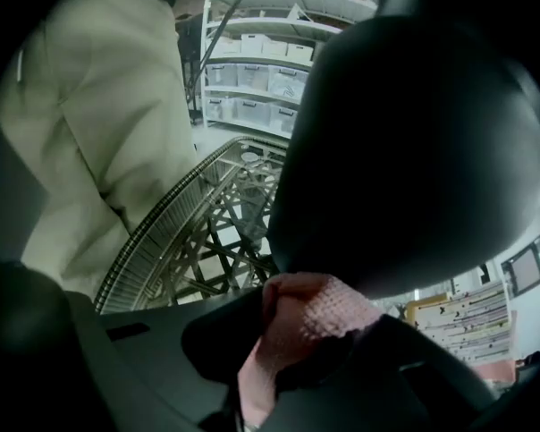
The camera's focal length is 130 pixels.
Which is at a greater distance from the camera, the spot at (232, 185) or the spot at (235, 116)? Answer: The spot at (235, 116).
depth of the spot at (274, 107)
Round it. Answer: 1.3 m.
Tell me the distance from the camera to the spot at (206, 115). Round it. Answer: 1.6 m.
Tell me if the spot at (223, 116) is nearer to the camera than 0.63 m. Answer: No.
In this picture, how far from the camera is the spot at (225, 139)? Round it. Answer: 1.5 m.
What distance separates the spot at (261, 122) from the camera? Round it. Answer: 1.5 m.
Say how far the spot at (274, 107) is from the spot at (223, 116). Round it. Answer: 0.7 m.
